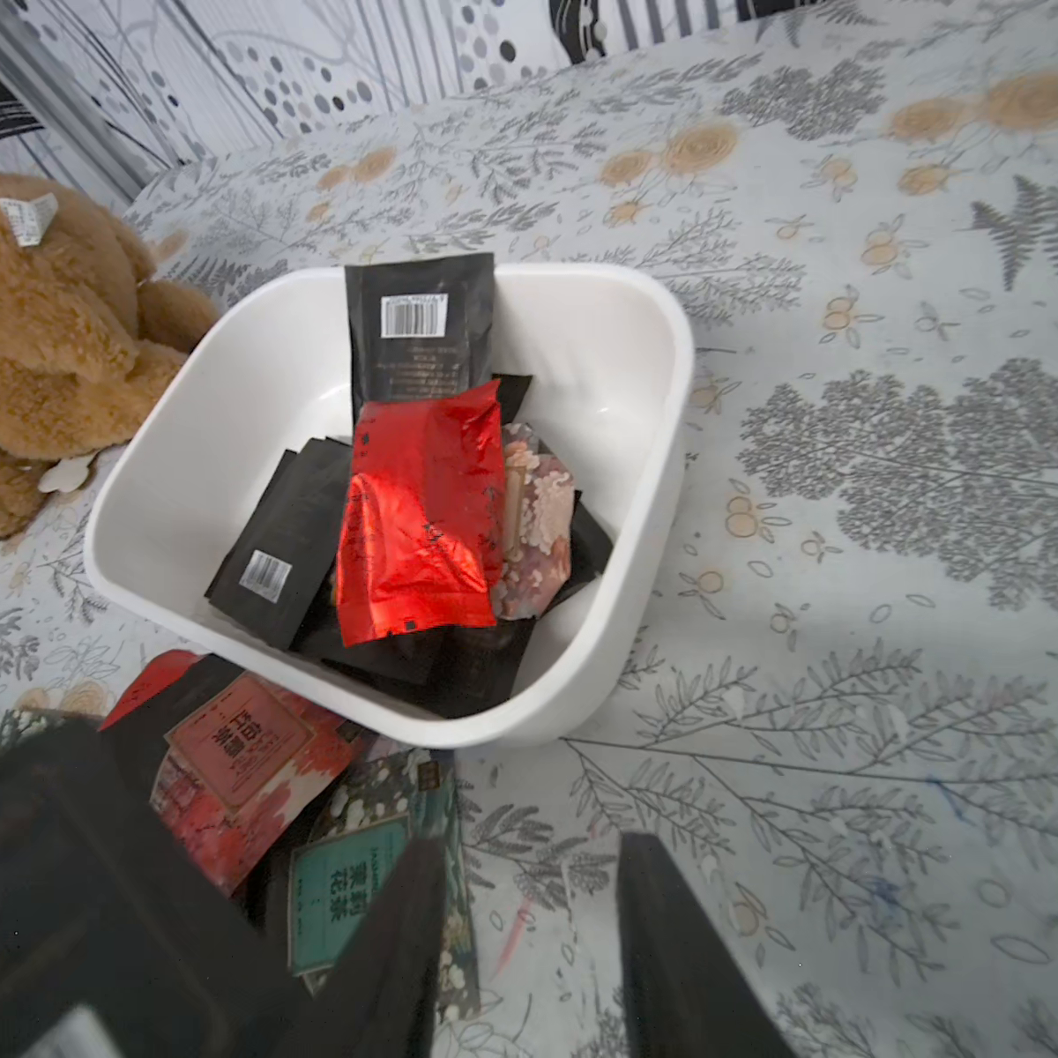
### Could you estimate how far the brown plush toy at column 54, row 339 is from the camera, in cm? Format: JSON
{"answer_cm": 31.8}

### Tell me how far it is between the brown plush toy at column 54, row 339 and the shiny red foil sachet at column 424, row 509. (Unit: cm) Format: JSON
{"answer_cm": 27.2}

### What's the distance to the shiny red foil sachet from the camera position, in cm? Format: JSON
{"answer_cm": 19.0}

